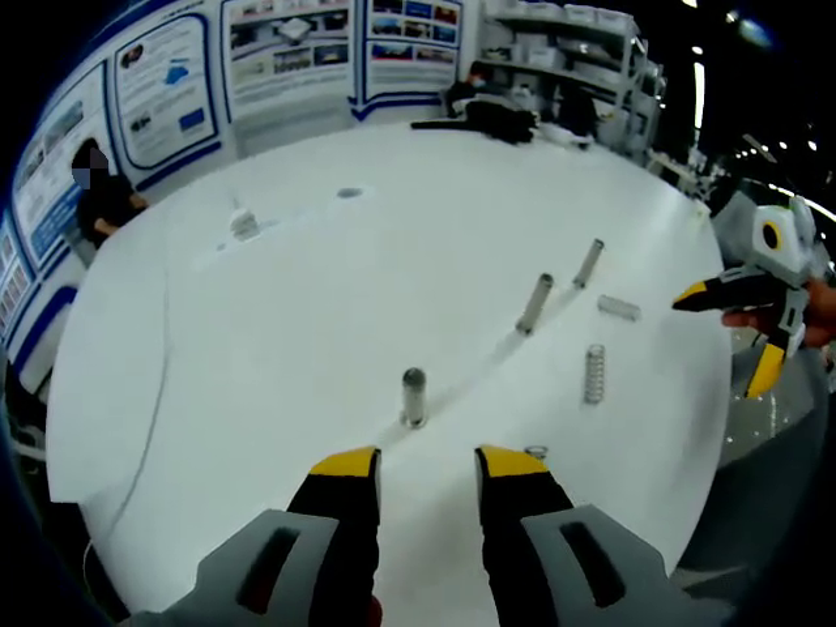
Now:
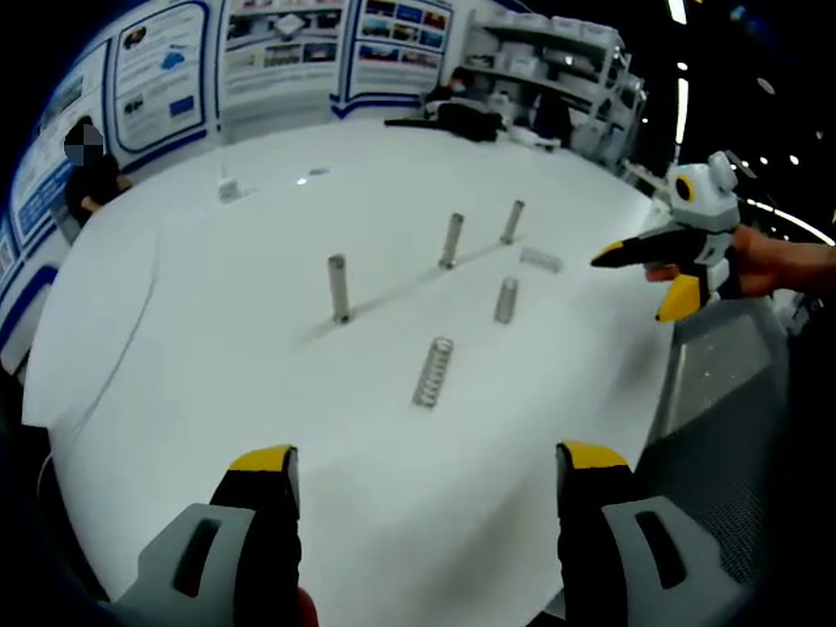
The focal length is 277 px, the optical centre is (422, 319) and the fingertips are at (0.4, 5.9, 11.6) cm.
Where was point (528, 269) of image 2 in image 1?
[608, 320]
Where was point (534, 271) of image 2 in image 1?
[614, 321]
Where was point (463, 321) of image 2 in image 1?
[551, 409]
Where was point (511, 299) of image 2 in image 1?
[598, 370]
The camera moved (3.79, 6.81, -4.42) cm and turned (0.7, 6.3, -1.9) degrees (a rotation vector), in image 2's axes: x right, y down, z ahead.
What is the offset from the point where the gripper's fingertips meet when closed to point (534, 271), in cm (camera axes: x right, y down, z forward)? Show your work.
Match in image 1: (614, 321)
Lens distortion: too large to triangulate
Depth ≈ 30.3 cm
Right of the camera ≈ 13.2 cm
Down from the camera ≈ -5.7 cm
Offset = (right, down, depth) - fingertips = (13.2, -5.7, 30.3) - (0.4, 5.9, 11.6) = (12.8, -11.6, 18.7) cm
Is that point where the fingertips would close? no
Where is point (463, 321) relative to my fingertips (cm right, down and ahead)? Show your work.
Match in image 1: (551, 409)
Lens distortion: too large to triangulate
Depth ≈ 23.2 cm
Right of the camera = (x - centre x) * depth / focal length = (463 - 422) * 23.2 / 277 = 3.4 cm
Down from the camera = (y - centre y) * depth / focal length = (321 - 319) * 23.2 / 277 = 0.2 cm
Offset = (right, down, depth) - fingertips = (3.4, 0.2, 23.2) - (0.4, 5.9, 11.6) = (3.0, -5.7, 11.6) cm
Is that point where the fingertips would close? no
